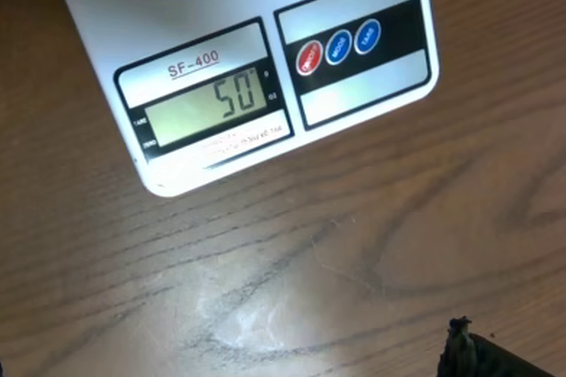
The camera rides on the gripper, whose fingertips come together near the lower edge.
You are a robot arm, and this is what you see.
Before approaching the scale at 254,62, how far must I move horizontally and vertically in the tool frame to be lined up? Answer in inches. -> 0.6 right; 1.3 up
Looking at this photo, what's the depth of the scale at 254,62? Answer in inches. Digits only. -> 8.1
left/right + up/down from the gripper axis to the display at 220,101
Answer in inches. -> 0.0 right; 0.7 up
